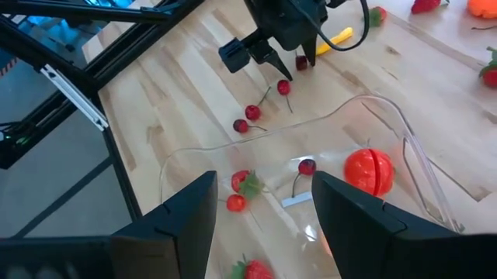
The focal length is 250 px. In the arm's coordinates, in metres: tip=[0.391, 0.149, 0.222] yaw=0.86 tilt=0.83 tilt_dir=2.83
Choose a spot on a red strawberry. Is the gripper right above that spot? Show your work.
Red strawberry: pixel (238, 177)
Going straight down, the gripper lands at: (331, 220)
Gap right in the image ~ -0.106 m
Gap up in the image ~ 0.055 m
Image right, in the arm's axes = (cos(yaw), sin(yaw)) = (cos(0.86), sin(0.86)) = (0.652, 0.758)
Image up, in the arm's axes = (-sin(yaw), cos(yaw)) = (-0.758, 0.652)
Move = gap right * image right + gap up * image up = -0.106 * (0.652, 0.758) + 0.055 * (-0.758, 0.652) = (-0.111, -0.044) m
New position = tip + move = (0.391, 0.149) + (-0.111, -0.044) = (0.280, 0.105) m
Distance to move = sqrt((-0.111)**2 + (-0.044)**2) = 0.119 m
Lined up (within 0.02 m)? 0.119 >= 0.02, so no
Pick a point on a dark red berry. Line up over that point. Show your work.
Dark red berry: pixel (241, 125)
Going straight down, the gripper lands at: (331, 220)
Gap right in the image ~ -0.110 m
Gap up in the image ~ 0.137 m
Image right, in the arm's axes = (cos(yaw), sin(yaw)) = (cos(0.86), sin(0.86)) = (0.652, 0.758)
Image up, in the arm's axes = (-sin(yaw), cos(yaw)) = (-0.758, 0.652)
Move = gap right * image right + gap up * image up = -0.110 * (0.652, 0.758) + 0.137 * (-0.758, 0.652) = (-0.176, 0.006) m
New position = tip + move = (0.391, 0.149) + (-0.176, 0.006) = (0.215, 0.155) m
Distance to move = sqrt((-0.176)**2 + 0.006**2) = 0.176 m
Lined up already (within 0.02 m)? 0.176 >= 0.02, so no
